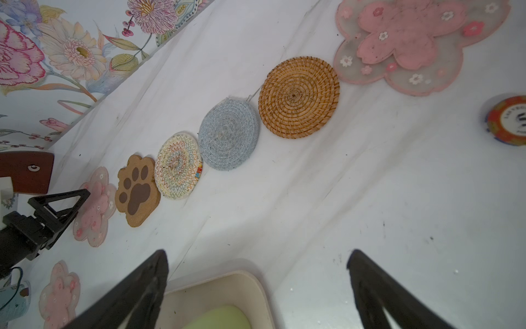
What's the grasp width for the rattan coaster at pixel (300,89)?
105mm
For the grey woven coaster at pixel (229,130) and the paw print coaster at pixel (137,195), which is farther from the camera?
the paw print coaster
how far is the rattan coaster at pixel (300,89) from the paw print coaster at pixel (137,195) in real life
332mm
